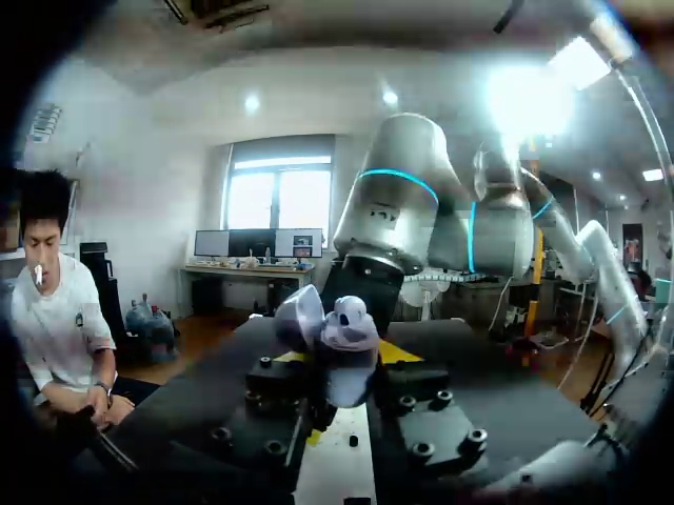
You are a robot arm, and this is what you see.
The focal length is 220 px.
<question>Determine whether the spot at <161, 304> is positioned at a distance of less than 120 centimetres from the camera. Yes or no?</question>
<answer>No</answer>
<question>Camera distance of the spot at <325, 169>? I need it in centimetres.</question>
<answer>Somewhere near 287.6 centimetres.</answer>
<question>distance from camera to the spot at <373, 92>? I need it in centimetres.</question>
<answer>181.0 centimetres from the camera.</answer>
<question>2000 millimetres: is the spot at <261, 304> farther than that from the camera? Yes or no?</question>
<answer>Yes</answer>
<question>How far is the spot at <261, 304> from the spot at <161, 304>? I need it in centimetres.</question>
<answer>Around 140.4 centimetres.</answer>
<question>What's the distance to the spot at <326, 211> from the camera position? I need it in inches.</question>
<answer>The camera is 114.5 inches from the spot at <326, 211>.</answer>
